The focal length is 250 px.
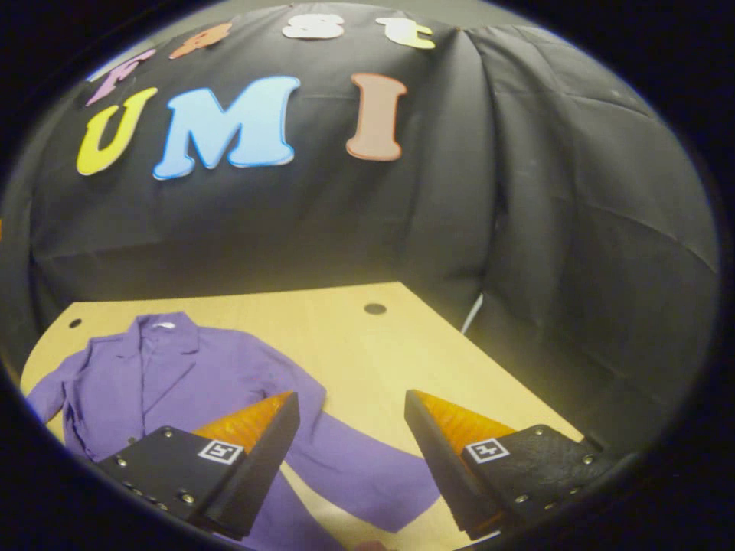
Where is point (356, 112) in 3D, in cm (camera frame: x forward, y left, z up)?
(48.9, 2.2, 46.6)

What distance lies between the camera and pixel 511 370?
0.59 m

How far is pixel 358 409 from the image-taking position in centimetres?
29.4

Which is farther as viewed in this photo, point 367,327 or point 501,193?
point 501,193

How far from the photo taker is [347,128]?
0.50 meters

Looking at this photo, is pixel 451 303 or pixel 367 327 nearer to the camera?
pixel 367 327

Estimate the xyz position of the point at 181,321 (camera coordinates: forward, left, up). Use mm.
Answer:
(381, 370, -103)

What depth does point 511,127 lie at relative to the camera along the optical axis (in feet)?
1.59

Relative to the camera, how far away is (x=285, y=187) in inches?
20.33

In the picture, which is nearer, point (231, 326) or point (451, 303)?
point (231, 326)

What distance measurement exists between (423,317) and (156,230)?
2.330 feet

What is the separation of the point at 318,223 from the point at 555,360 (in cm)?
74.3

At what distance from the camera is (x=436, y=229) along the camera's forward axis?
2.152ft

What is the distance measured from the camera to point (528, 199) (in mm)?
510

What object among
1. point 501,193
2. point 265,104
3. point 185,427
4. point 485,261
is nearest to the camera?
point 185,427

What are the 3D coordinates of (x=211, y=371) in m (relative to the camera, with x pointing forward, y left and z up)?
(0.293, 0.237, -0.166)

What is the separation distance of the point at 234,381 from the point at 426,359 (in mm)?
323

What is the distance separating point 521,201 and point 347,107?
52.0 cm

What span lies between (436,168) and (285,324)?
582mm

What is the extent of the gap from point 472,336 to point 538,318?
9.73 inches

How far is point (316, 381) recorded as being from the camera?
0.31 metres

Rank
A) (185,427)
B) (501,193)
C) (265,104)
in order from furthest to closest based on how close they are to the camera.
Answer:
(501,193) > (265,104) > (185,427)

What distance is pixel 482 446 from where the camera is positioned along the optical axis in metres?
0.06
